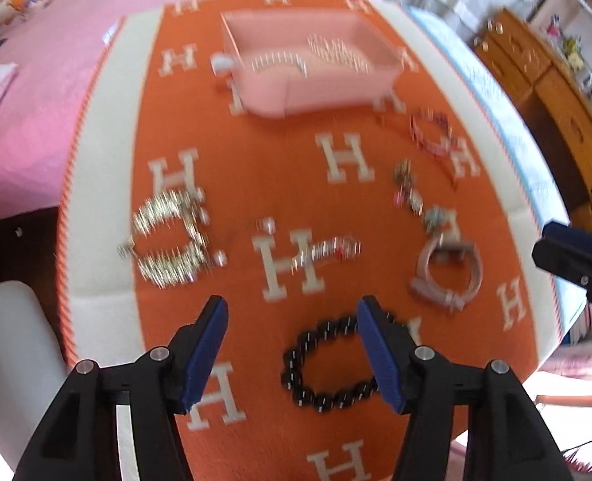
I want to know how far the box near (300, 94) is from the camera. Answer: 223 millimetres.
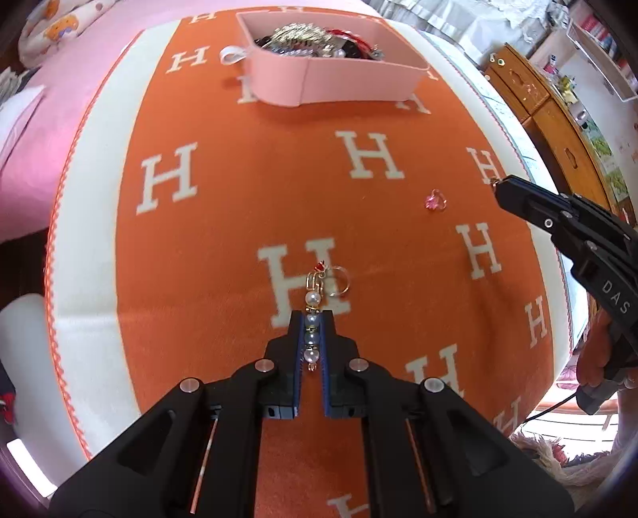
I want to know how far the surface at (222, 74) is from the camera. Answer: 181 millimetres.
